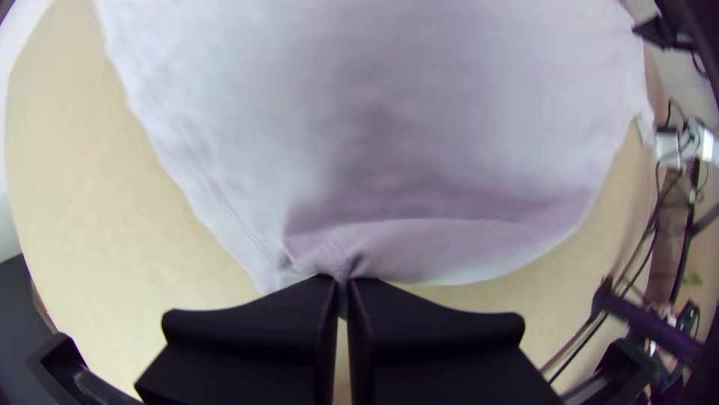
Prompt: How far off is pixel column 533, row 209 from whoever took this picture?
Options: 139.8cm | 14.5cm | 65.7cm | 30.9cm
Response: 14.5cm

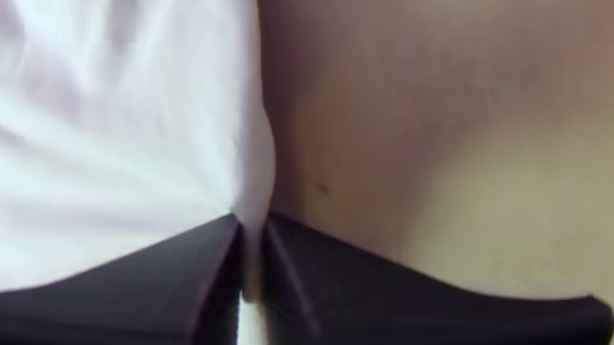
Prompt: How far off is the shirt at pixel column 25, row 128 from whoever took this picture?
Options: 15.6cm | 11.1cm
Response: 15.6cm

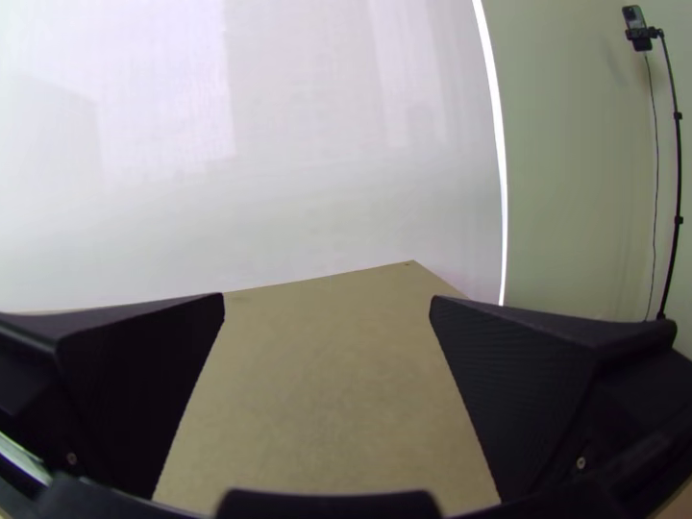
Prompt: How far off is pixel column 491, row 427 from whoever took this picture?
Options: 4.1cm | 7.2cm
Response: 7.2cm

